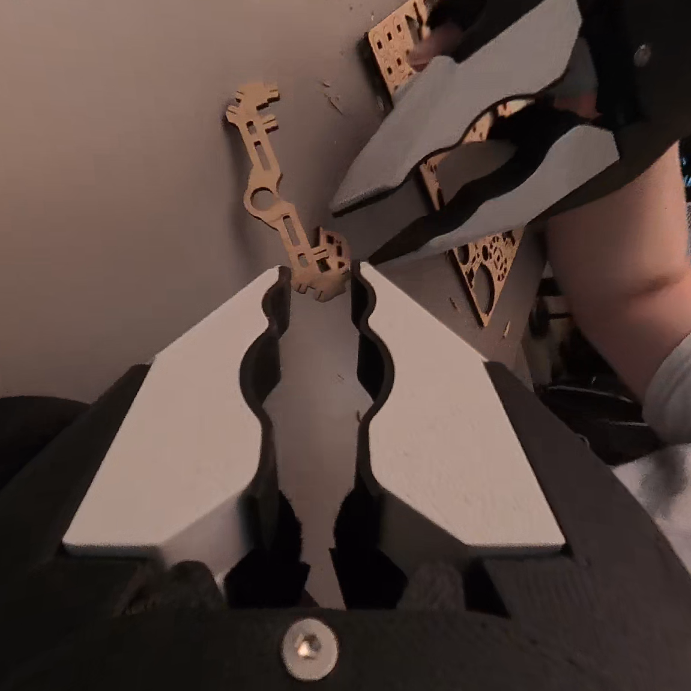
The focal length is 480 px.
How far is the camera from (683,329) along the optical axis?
1.239 ft

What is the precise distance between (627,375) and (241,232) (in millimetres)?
380

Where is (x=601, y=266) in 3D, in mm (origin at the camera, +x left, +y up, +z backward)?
(-195, 64, -375)

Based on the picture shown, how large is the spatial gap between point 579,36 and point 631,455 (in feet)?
6.52

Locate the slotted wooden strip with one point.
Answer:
(271, 197)

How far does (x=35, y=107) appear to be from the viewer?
11.0 centimetres

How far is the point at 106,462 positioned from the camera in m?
0.07

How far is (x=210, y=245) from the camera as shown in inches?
5.88

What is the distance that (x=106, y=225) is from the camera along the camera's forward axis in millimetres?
124

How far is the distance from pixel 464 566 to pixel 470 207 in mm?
150

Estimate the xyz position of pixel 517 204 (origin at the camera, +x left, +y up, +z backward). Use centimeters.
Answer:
(-6.7, 5.7, -18.9)

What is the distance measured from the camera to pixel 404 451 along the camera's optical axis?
0.08 meters

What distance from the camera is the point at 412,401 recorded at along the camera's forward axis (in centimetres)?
8.7

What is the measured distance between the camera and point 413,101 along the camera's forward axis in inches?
6.33
